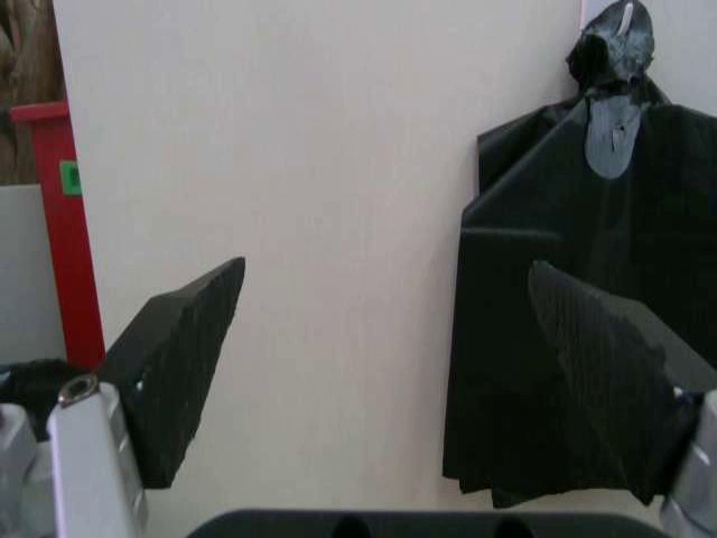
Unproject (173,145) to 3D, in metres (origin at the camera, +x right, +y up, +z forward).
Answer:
(-0.210, 0.109, 0.408)

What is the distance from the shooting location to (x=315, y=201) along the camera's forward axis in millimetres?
421

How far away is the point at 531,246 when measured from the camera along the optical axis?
0.390 meters

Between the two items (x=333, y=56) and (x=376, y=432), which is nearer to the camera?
(x=333, y=56)

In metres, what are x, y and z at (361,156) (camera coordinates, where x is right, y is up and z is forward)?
(0.004, 0.099, 0.412)

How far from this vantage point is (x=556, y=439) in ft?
1.384

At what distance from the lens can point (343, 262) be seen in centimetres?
43.4

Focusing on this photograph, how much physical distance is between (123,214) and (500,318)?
444 mm

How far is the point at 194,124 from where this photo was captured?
1.325 feet

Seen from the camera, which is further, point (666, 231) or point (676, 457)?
point (666, 231)

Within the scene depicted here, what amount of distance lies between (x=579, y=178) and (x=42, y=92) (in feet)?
3.066

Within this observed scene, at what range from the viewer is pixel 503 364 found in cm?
41.1

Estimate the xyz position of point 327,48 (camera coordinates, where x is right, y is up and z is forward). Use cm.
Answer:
(-3.3, 18.2, 39.1)

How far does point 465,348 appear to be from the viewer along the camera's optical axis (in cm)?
41.6

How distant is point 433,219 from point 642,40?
0.240m

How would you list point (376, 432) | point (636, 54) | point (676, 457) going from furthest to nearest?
point (376, 432)
point (636, 54)
point (676, 457)

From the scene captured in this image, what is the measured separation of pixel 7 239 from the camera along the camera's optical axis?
60.1 cm

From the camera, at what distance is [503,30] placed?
15.27 inches

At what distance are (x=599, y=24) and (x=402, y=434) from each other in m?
0.410

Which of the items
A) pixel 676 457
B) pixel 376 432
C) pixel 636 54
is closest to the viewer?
pixel 676 457

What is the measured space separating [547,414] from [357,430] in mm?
229

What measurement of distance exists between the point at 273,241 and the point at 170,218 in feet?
0.402

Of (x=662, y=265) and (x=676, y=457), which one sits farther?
(x=662, y=265)
